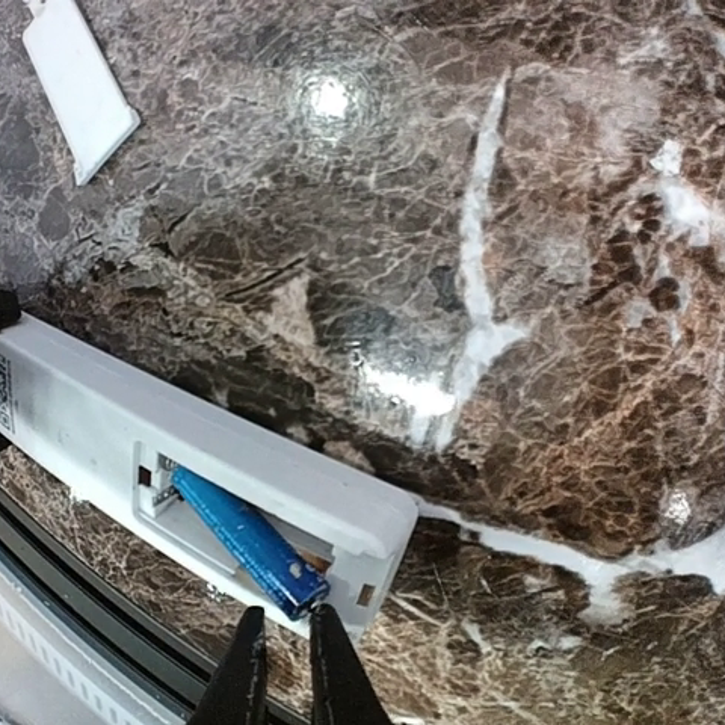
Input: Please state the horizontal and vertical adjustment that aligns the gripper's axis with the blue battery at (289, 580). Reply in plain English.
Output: Needs 0.000 m to the right and 0.011 m up to point at the blue battery at (289, 580).
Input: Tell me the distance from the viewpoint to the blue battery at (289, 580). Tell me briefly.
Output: Approximately 0.091 m.
